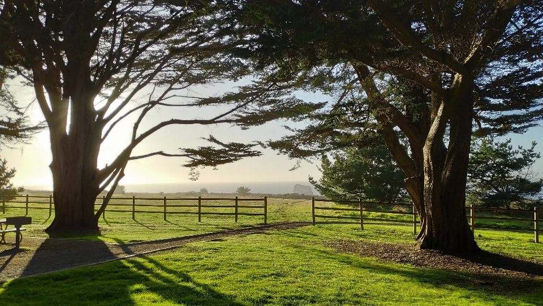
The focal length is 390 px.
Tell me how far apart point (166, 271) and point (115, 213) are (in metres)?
15.7

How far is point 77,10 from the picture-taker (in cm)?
983

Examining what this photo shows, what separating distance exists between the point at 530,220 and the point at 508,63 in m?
4.99

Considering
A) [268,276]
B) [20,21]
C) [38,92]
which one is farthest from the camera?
[38,92]

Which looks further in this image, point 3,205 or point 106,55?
point 3,205

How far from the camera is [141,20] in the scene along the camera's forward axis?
12555mm

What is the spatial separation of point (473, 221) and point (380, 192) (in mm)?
11032

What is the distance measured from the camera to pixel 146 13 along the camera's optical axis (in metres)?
12.5

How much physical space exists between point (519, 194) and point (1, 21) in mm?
23885

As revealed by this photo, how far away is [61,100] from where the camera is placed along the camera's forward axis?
12898 millimetres

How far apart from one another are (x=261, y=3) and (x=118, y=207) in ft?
71.0

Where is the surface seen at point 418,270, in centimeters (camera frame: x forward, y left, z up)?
(704, -268, -214)

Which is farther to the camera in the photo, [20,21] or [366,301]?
[20,21]

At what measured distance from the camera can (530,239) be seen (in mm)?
11594

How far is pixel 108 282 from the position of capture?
568 centimetres

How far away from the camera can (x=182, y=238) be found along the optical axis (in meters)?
10.3

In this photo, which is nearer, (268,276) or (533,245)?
(268,276)

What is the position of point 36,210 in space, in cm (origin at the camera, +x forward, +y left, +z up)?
(2158, 1315, -321)

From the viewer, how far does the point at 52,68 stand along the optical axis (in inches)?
491

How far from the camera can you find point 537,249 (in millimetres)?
9742

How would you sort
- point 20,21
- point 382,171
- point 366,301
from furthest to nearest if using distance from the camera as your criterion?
point 382,171 → point 20,21 → point 366,301

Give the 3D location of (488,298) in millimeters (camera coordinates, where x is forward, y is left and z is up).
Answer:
(5301, -2989, -2002)

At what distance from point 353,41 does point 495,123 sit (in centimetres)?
648
